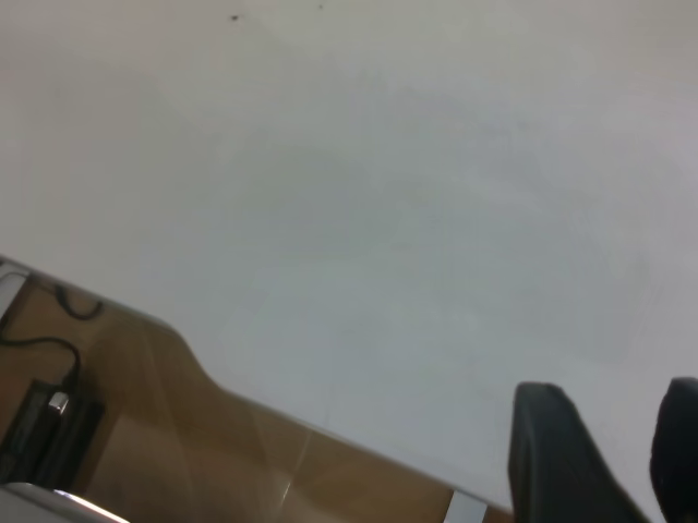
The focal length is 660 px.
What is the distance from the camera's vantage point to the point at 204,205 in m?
0.461

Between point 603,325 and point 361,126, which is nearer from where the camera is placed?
point 603,325

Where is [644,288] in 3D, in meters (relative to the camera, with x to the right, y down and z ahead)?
(0.195, 0.014, 0.435)

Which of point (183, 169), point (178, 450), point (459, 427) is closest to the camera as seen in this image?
point (459, 427)

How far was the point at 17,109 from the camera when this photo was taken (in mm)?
491

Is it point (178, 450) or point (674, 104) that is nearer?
point (674, 104)

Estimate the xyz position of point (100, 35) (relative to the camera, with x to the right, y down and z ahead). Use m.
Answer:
(-0.186, -0.179, 0.516)

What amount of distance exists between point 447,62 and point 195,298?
25.7 centimetres

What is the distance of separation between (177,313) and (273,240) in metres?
0.079

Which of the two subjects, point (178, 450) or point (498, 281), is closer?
point (498, 281)

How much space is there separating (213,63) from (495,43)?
0.215 m

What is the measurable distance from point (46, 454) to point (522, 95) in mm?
1172

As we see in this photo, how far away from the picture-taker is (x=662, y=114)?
19.05 inches

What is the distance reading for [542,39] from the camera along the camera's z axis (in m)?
0.510

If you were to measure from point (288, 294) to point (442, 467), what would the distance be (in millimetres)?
144

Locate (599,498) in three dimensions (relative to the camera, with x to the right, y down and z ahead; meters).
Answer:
(0.033, 0.030, 0.086)

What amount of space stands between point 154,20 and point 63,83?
85 millimetres

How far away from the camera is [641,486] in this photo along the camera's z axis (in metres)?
0.389

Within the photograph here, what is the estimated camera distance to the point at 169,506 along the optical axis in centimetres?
127.4

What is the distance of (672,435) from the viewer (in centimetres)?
12.1

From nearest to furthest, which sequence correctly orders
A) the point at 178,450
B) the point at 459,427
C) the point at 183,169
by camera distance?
1. the point at 459,427
2. the point at 183,169
3. the point at 178,450

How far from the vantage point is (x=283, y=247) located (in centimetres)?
44.8

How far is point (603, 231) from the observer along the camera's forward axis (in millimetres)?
450
